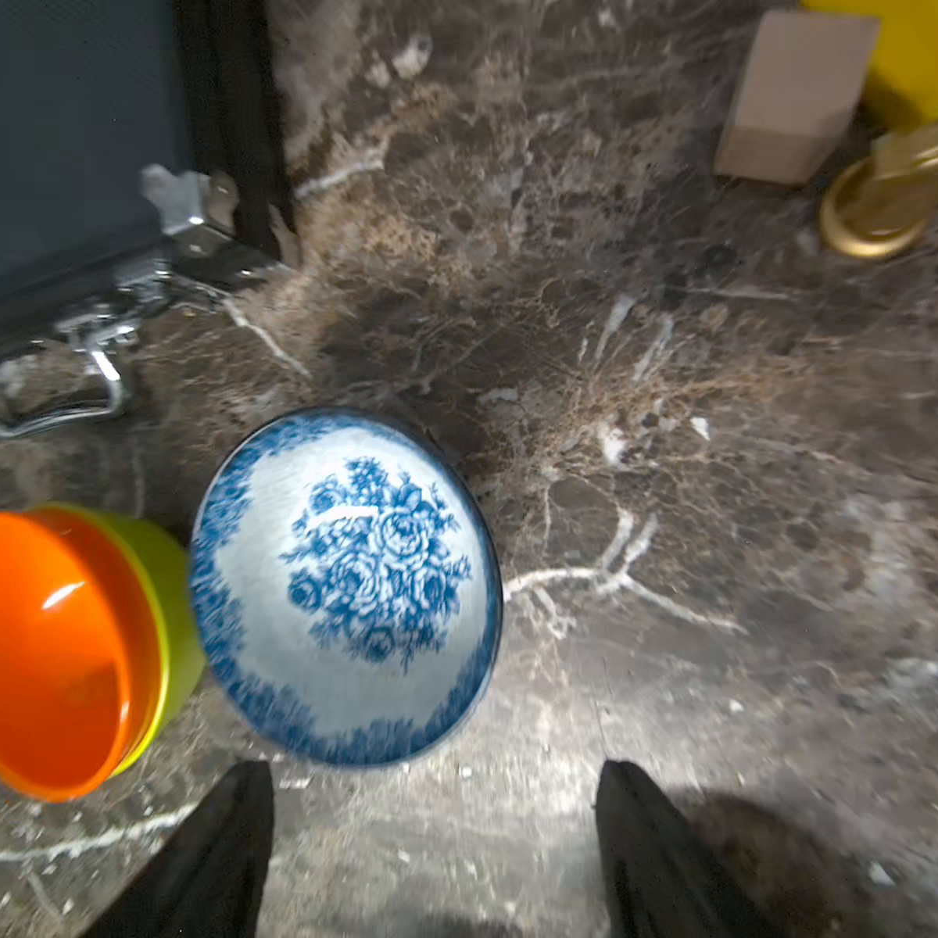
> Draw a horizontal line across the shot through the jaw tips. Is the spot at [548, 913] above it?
No.
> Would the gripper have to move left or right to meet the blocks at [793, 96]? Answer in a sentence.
In the photo, the blocks at [793, 96] are found to the right of the gripper.
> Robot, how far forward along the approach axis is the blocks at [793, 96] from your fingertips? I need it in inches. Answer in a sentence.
Measured along the approach axis, the fingertips are short of the blocks at [793, 96] by 4.6 inches.
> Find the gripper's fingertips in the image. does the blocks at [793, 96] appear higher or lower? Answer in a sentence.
In the image, the blocks at [793, 96] appears higher than the gripper's fingertips.
